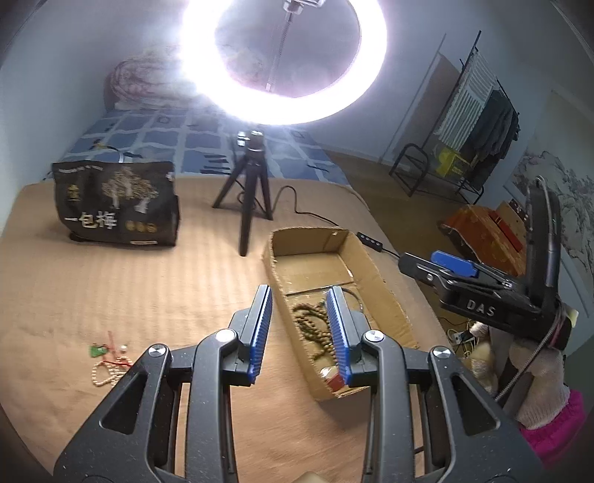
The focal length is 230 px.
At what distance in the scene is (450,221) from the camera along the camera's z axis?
56.96 inches

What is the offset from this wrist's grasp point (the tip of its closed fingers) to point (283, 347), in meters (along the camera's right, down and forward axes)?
(-0.020, 0.123, 0.162)

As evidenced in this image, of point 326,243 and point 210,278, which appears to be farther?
point 326,243

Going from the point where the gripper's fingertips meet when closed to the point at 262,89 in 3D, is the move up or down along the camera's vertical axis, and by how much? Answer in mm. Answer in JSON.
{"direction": "up", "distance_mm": 229}

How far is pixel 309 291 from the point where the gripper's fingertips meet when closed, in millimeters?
248

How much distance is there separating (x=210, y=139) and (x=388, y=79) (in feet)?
5.23

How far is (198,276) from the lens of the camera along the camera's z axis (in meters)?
0.33

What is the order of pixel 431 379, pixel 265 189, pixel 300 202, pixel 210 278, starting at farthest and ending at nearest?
pixel 300 202 > pixel 265 189 > pixel 210 278 > pixel 431 379

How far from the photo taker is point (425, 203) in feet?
5.87

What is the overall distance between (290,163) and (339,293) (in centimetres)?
66.5

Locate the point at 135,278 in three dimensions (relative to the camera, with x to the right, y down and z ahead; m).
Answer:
(-0.249, 0.067, 0.282)

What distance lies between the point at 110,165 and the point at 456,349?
1.20 meters

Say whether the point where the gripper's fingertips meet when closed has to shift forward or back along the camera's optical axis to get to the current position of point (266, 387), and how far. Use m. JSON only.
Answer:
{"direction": "forward", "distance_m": 0.114}

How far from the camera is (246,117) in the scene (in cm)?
28.5

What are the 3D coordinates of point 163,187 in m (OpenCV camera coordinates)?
(-0.193, -0.068, 0.284)

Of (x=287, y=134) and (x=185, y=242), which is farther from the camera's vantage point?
(x=287, y=134)

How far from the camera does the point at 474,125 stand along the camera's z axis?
1.47 meters

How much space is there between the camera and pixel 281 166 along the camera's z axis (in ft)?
2.25

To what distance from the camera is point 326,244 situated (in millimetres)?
435

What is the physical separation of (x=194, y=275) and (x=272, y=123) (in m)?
0.26

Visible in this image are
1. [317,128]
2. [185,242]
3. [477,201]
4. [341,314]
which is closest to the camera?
[341,314]

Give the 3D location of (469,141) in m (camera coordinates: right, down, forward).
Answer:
(1.682, -0.918, 1.640)

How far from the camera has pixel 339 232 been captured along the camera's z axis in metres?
0.42

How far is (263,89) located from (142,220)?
260mm

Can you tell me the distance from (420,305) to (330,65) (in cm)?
48.4

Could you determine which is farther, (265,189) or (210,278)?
(265,189)

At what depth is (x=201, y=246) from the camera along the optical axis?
1.220 ft
